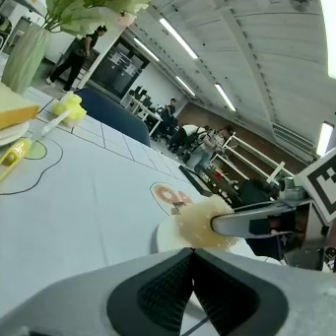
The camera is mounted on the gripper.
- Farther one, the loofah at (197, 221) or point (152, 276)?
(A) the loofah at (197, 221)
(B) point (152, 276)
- (A)
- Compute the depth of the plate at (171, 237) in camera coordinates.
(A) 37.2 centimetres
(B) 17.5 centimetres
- (B)
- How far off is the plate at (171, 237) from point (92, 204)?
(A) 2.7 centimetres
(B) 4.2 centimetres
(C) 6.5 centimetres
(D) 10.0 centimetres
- (D)
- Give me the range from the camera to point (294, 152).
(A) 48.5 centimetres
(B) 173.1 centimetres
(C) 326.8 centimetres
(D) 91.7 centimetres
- (C)
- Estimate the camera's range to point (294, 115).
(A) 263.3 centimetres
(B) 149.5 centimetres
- (A)
